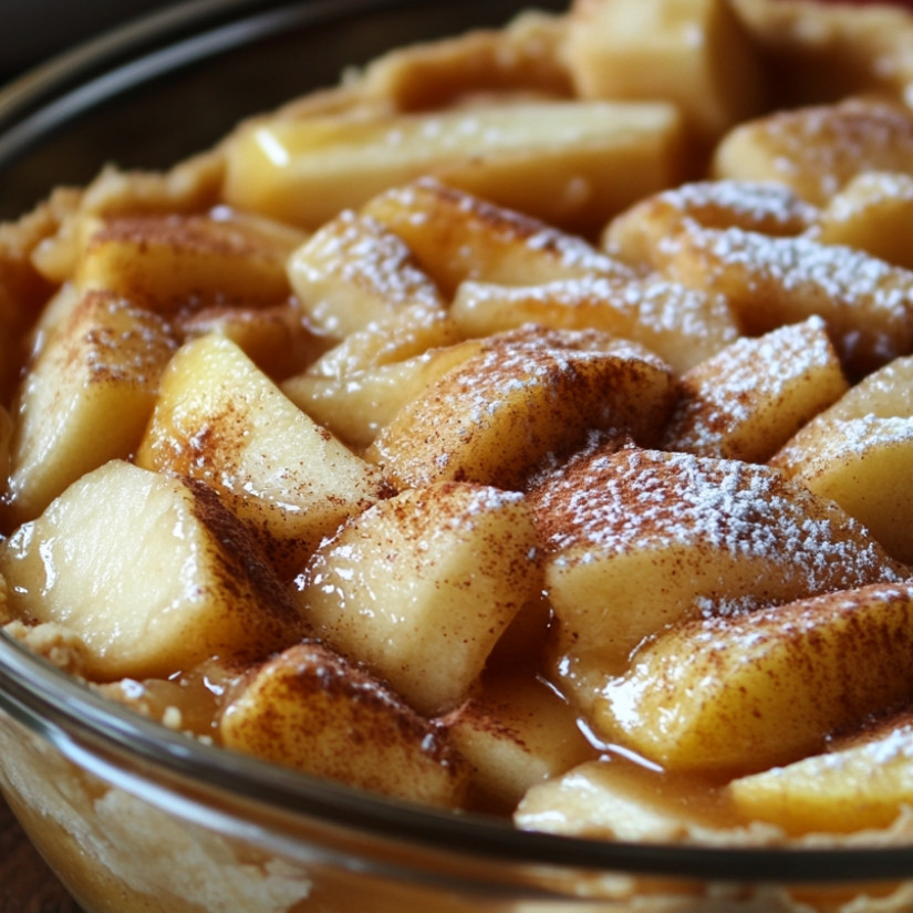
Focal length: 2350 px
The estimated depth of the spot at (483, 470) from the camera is 26 centimetres.
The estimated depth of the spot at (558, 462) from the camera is 27 centimetres.
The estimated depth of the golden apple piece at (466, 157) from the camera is 32 centimetres.
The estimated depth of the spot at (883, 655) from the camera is 24 centimetres.
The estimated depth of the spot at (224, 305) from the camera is 30 centimetres.
